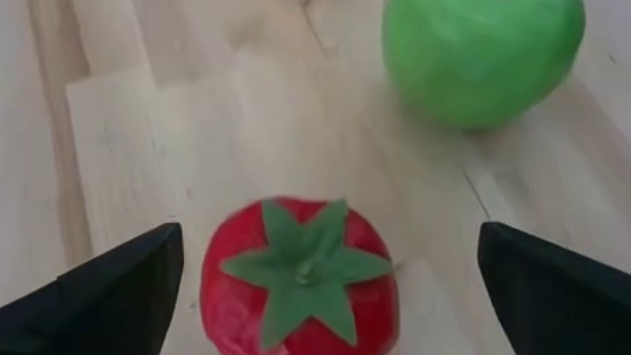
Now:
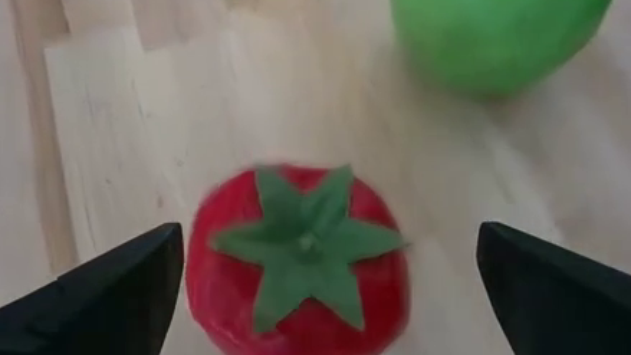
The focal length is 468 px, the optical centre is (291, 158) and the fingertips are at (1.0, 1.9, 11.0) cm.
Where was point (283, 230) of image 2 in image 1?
[286, 258]
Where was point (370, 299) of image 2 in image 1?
[362, 318]
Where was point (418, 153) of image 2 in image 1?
[411, 183]
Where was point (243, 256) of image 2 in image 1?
[251, 280]
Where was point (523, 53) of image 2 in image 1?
[501, 95]
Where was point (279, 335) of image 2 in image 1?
[284, 351]
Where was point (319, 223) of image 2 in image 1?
[318, 251]
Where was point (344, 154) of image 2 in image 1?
[341, 184]
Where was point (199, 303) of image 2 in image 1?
[211, 322]
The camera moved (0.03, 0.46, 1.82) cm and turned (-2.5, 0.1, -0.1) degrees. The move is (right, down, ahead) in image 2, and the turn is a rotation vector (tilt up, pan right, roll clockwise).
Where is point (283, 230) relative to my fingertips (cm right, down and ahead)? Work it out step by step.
Same point in image 1: (286, 258)
Lens distortion: small
Corrected for the turn = (286, 258) rotated by (2.5, -0.1, 0.1) degrees = (285, 237)
Parallax in y = 237 - 230 = 7 px, too small to triangulate
Depth by eye ≈ 11.8 cm
Right of the camera = (x - centre x) × depth / focal length = (283 - 291) × 11.8 / 468 = -0.2 cm
Down from the camera = (y - centre y) × depth / focal length = (230 - 158) × 11.8 / 468 = 1.8 cm
Offset = (right, down, depth) - fingertips = (-0.2, 1.8, 11.8) - (1.0, 1.9, 11.0) = (-1.2, -0.1, 0.8) cm
Would closing now pinch that exact spot? maybe
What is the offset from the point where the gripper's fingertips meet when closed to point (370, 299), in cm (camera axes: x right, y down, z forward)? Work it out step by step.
Same point in image 1: (362, 318)
Lens distortion: small
Corrected for the turn = (362, 318) rotated by (2.5, -0.1, 0.1) degrees = (360, 296)
Parallax in x = 360 - 370 = -10 px
Pixels from centre = 360 - 291 = 69 px
Depth = (focal length × move right - pixels from centre × move ahead) / parallax = (468 × 0.03 - 69 × 1.82) / (-10) = (14.04 - 125.58) / (-10) = -111.54 / (-10) = 11.2 cm
Right of the camera = (x - centre x) × depth / focal length = (370 - 291) × 11.2 / 468 = 1.9 cm
Down from the camera = (y - centre y) × depth / focal length = (299 - 158) × 11.2 / 468 = 3.4 cm
Offset = (right, down, depth) - fingertips = (1.9, 3.4, 11.2) - (1.0, 1.9, 11.0) = (0.9, 1.5, 0.2) cm
Would closing now pinch that exact spot? maybe
